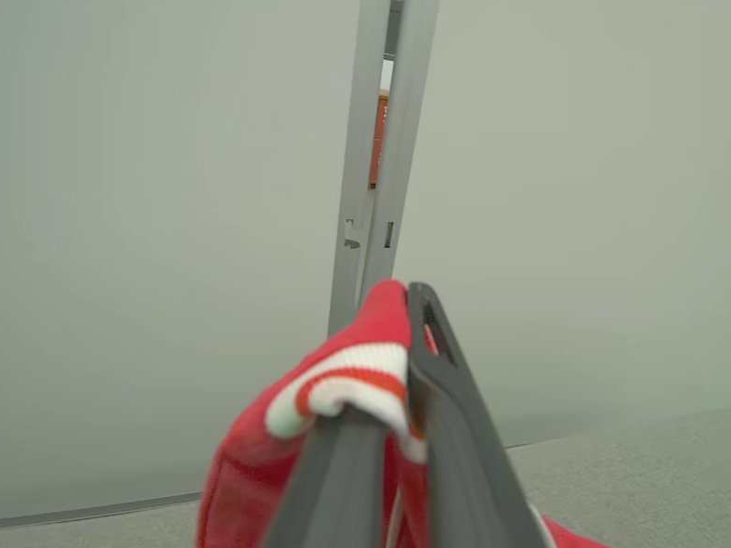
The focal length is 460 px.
**What's the camera depth reading for the spot at pixel [176, 378]?**
0.572 metres

**What's the camera's distance to the spot at pixel [189, 193]?**
0.483 metres

**What distance separates the spot at pixel [661, 204] from the spot at pixel [189, 193]?**
0.661 metres

**Calculate the distance from the spot at pixel [541, 350] to the spot at pixel [710, 529].**
0.369 metres

**is the spot at pixel [710, 529] more distant from the lens than the spot at pixel [541, 350]**
no

**Depth reading at the spot at pixel [684, 206]?**
0.675 metres

**distance camera the spot at pixel [165, 530]**
0.322 metres

